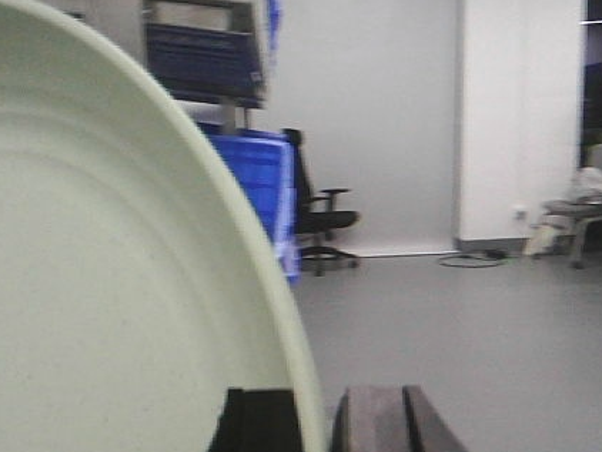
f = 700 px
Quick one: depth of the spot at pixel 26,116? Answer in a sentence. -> From the lens, the spot at pixel 26,116 is about 161 millimetres away.
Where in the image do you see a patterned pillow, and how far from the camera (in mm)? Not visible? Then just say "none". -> none
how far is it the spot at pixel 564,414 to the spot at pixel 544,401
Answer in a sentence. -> The spot at pixel 544,401 lies at a distance from the spot at pixel 564,414 of about 126 millimetres.
